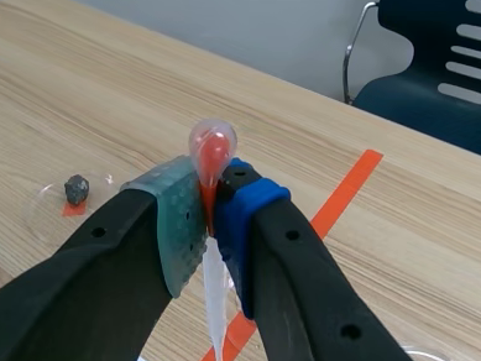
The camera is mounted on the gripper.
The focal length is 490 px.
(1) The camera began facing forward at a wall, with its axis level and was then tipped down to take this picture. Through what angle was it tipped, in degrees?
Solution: 45°.
